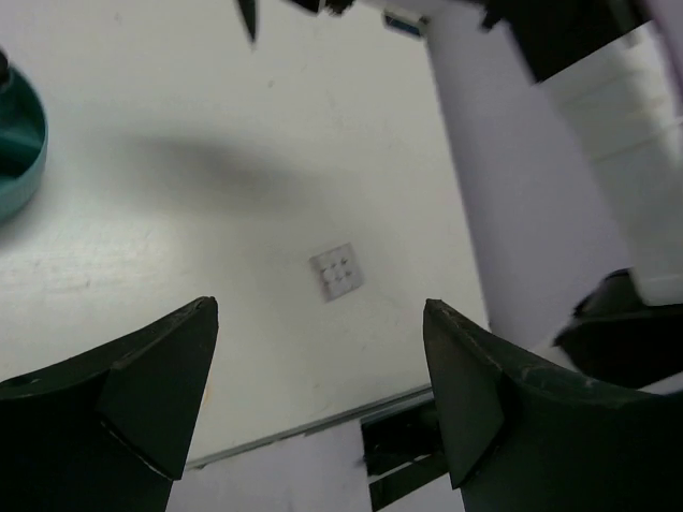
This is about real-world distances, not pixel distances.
Going straight from point 236,489 to point 158,351 covers 44.1 cm.
Going straight from point 620,74 to point 229,183 covers 42.6 cm.
Going straight from point 235,244 to point 628,144 covers 41.5 cm.
The estimated depth of point 229,183 from the camera is 54.5 cm.
The range offset of point 504,175 beyond point 236,489 is 34.0 cm.
